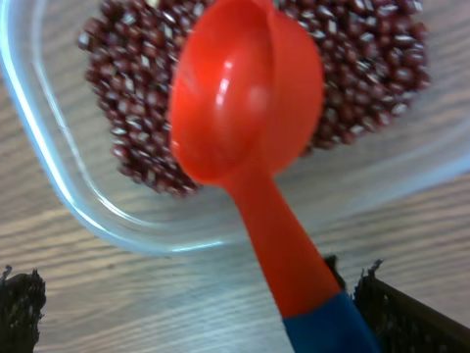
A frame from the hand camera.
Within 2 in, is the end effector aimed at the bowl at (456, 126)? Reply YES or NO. NO
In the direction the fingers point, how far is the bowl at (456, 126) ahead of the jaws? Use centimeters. about 8.3 cm
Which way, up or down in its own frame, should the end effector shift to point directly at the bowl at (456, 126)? up
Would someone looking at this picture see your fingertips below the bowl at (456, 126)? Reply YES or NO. YES
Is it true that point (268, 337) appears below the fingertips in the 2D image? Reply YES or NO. YES
